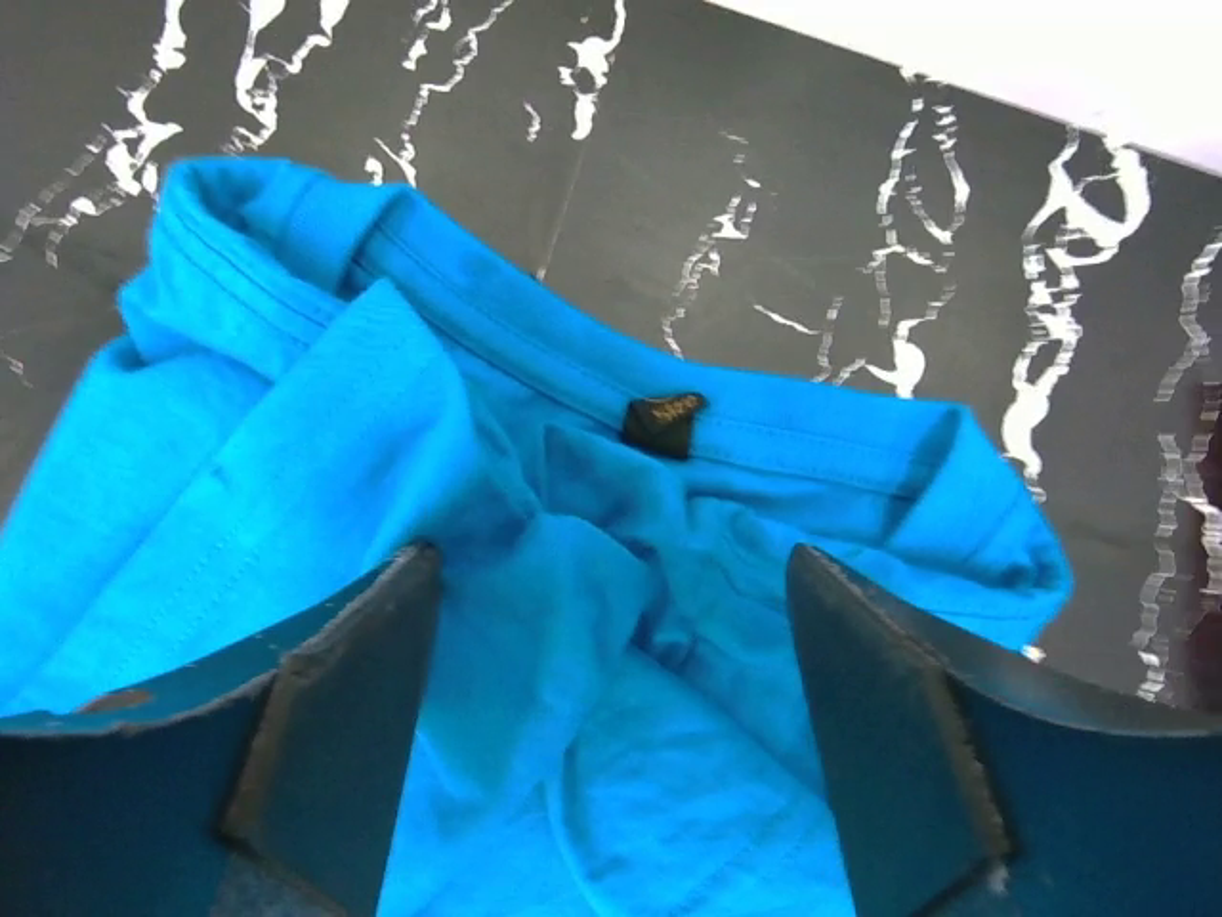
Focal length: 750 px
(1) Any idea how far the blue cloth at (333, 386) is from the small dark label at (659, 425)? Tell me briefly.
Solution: Roughly 68 mm.
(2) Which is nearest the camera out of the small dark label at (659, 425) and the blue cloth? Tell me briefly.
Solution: The blue cloth, by the look of it.
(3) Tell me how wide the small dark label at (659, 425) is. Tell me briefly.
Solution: Just about 15 mm.
